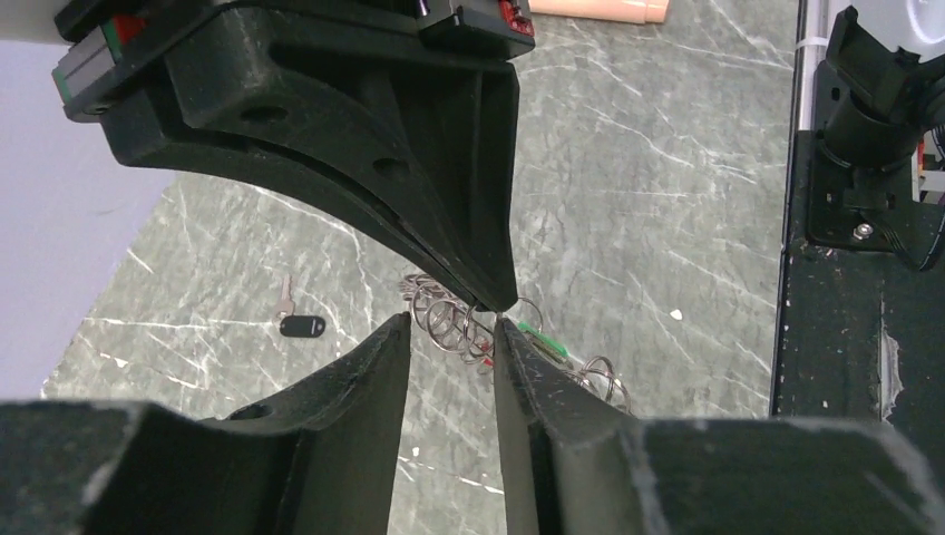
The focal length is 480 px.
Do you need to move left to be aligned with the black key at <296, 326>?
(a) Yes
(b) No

(a) Yes

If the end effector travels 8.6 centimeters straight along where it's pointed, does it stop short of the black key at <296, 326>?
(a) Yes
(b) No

(a) Yes

